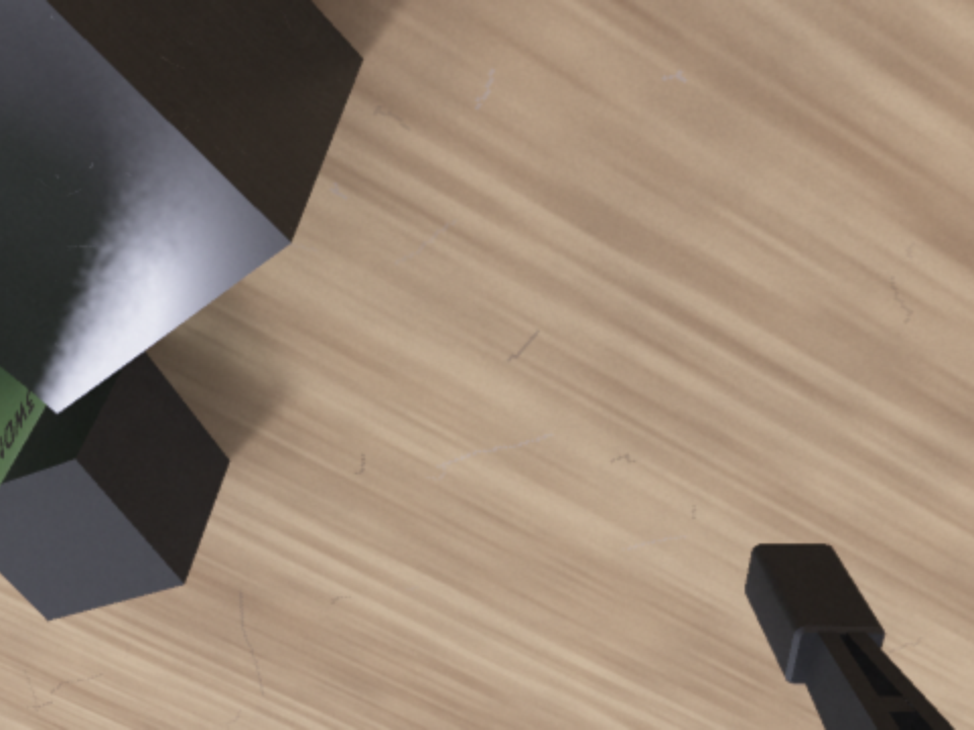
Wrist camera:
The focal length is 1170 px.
<question>To aim at the block at (67, 163), where should the TCP go, across and up or down? Measure in inches. Digits only. Positive means right and down.</question>
<answer>[-1.6, -1.3]</answer>
<question>How far must the fingertips go to be at point (191, 126)? Measure in inches. Digits only.</question>
<answer>2.6</answer>
<question>need to line the fingers up with the cube at (104, 497), which way, left or right?</question>
<answer>left</answer>
<question>In the robot's wrist image, does the tool tip move up or down to aim at point (794, 47)?</question>
<answer>up</answer>
<question>How much should the hand move up or down, in its own frame, to line up with point (35, 132)? Measure in inches. Digits only. Use signs: + is down.</question>
<answer>-1.4</answer>
